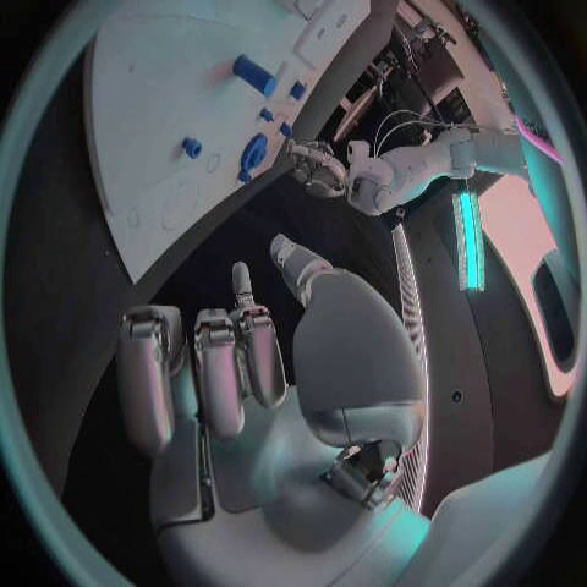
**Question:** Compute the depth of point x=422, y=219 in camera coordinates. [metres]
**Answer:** 1.89

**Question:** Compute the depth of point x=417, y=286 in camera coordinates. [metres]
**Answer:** 1.56

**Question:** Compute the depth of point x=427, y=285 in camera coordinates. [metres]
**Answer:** 1.44

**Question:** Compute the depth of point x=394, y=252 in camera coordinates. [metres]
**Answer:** 2.12

